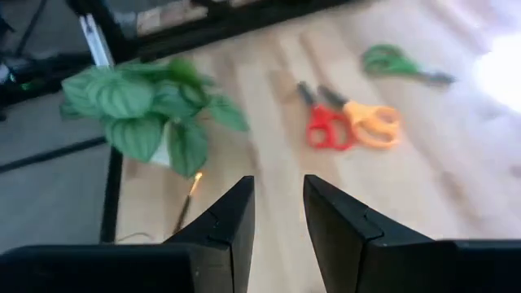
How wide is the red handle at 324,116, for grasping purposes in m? 0.058 m wide.
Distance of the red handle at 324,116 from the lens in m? About 0.344 m from the camera.
